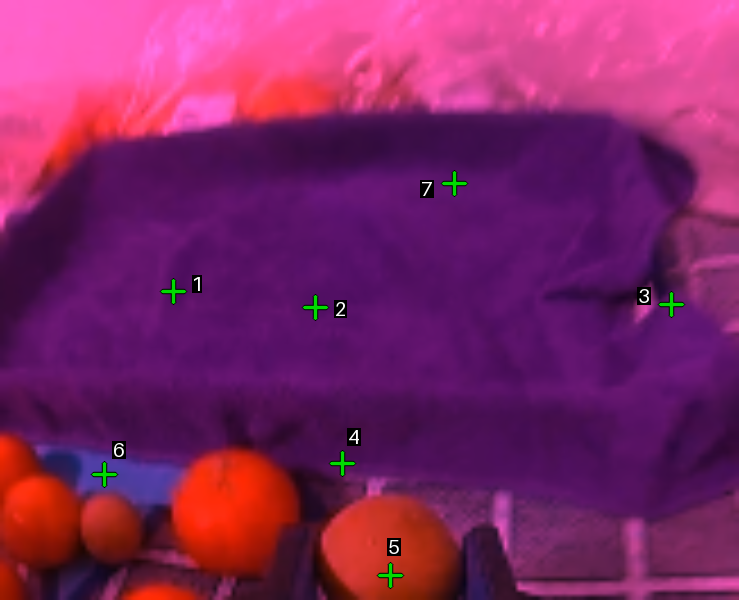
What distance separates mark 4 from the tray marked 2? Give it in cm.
8.7 centimeters

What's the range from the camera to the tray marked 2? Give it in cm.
27.7 centimeters

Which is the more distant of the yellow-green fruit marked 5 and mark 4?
mark 4

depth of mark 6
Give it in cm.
22.5 centimeters

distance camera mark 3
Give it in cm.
20.4 centimeters

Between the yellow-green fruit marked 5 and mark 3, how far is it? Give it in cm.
15.4 centimeters

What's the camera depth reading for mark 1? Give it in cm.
30.3 centimeters

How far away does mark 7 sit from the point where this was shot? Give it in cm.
34.0 centimeters

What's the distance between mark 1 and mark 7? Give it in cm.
15.6 centimeters

